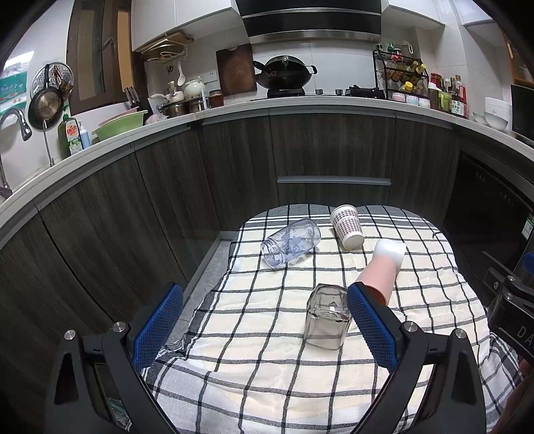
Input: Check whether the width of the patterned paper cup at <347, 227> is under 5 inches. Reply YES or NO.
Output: YES
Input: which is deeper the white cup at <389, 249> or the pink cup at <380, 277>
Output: The white cup
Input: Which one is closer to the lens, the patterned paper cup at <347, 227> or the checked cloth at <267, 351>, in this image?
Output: The checked cloth
